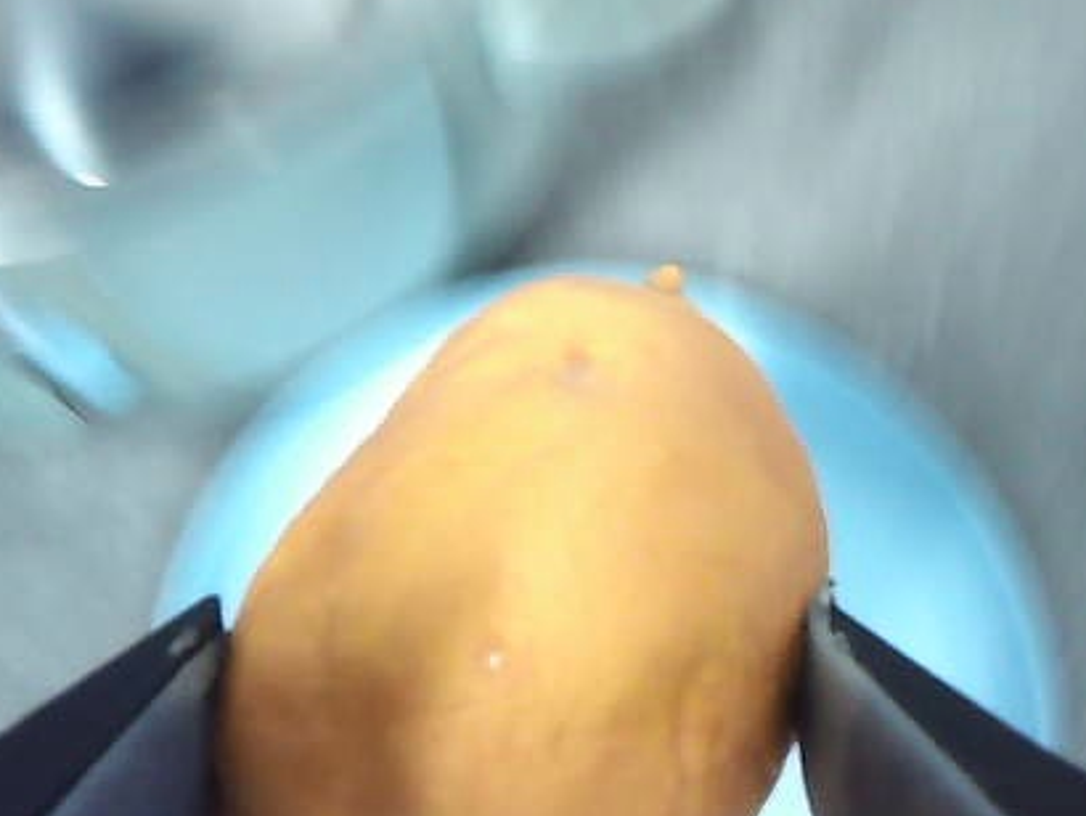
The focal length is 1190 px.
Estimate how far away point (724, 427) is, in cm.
12.4
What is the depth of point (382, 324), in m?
0.276
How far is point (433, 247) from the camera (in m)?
0.268
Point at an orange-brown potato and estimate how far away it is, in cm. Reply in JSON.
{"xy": [509, 679], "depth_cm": 9.9}
